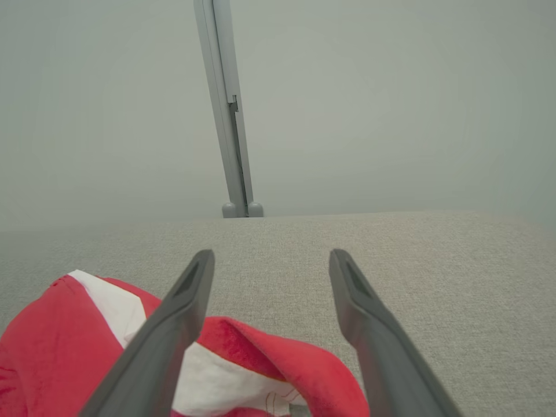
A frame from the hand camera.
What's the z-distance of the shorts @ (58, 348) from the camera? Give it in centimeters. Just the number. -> 18.9
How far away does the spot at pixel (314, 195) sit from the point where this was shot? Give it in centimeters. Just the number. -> 75.4
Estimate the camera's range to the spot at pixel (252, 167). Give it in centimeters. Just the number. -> 72.8
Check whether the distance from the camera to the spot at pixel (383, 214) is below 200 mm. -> No.
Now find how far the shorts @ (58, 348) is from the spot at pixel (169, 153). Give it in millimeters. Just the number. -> 592
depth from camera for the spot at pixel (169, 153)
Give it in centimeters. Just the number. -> 71.8
